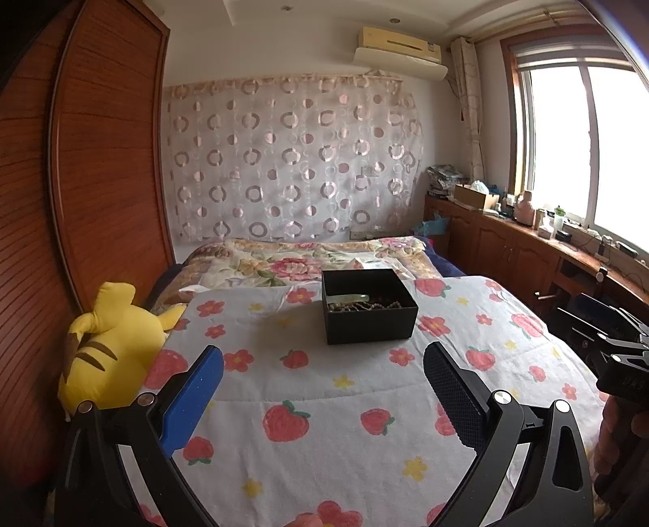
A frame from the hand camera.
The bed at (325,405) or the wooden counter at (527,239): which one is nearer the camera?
the bed
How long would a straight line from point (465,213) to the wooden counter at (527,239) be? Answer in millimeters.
647mm
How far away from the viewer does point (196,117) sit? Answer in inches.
63.0in
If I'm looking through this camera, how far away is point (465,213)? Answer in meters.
1.681m
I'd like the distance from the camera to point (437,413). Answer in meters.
0.228m
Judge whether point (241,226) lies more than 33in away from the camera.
yep
